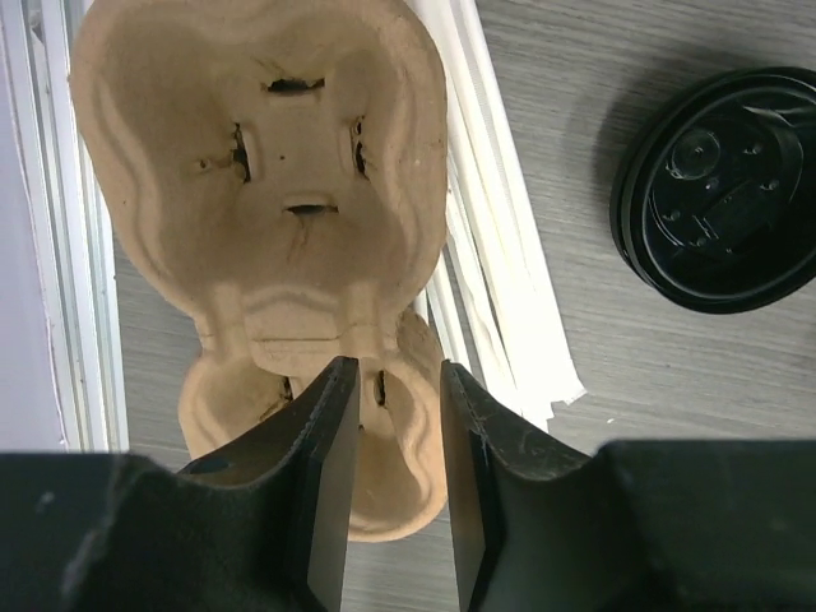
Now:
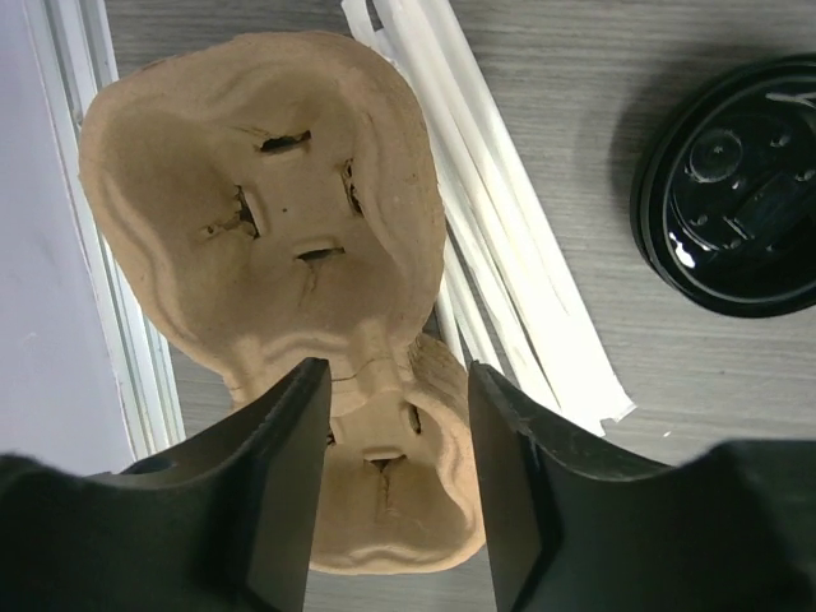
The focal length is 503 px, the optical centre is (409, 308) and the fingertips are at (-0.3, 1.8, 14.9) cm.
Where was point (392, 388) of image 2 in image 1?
[368, 355]
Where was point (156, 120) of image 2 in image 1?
[167, 32]
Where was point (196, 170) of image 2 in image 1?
[196, 97]
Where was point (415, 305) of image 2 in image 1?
[414, 273]
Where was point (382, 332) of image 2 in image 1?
[371, 297]
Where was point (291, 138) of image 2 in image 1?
[303, 83]
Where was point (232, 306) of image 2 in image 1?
[212, 249]
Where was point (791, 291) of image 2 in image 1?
[742, 292]
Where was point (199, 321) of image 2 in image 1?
[178, 259]
